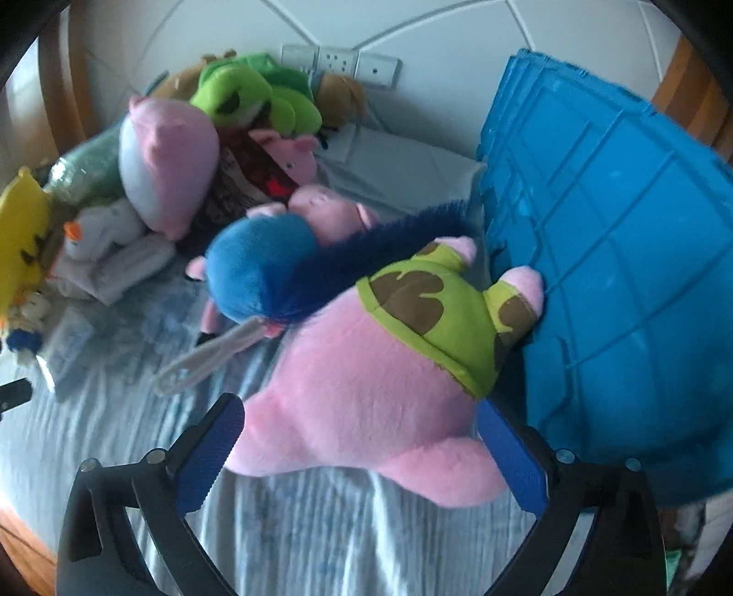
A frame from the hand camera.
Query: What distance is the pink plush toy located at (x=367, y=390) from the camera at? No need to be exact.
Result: 163 mm
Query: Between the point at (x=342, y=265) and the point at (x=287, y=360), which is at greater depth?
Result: The point at (x=342, y=265)
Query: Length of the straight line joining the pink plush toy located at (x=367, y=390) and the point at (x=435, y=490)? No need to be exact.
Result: 77 mm
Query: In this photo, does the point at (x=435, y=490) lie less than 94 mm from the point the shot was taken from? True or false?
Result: False
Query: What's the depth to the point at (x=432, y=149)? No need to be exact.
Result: 532 mm
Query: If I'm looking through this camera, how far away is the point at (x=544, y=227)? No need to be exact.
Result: 181 mm
